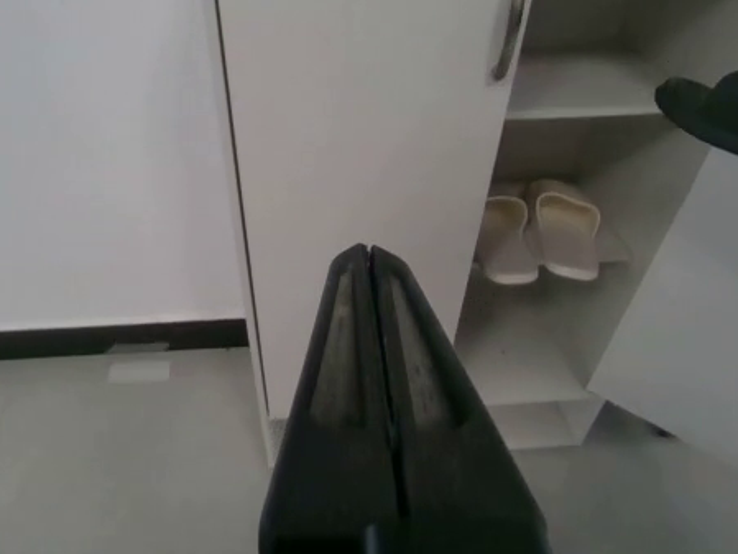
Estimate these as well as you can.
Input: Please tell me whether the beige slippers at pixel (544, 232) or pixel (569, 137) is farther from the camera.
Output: Pixel (569, 137).
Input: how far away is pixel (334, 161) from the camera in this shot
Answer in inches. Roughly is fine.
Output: About 23 in.
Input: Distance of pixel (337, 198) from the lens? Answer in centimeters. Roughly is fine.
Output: About 61 cm.
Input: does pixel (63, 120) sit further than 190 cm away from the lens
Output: No.
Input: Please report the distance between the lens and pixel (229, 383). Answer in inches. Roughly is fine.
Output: About 42 in.
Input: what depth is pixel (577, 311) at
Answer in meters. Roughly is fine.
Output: About 0.96 m.
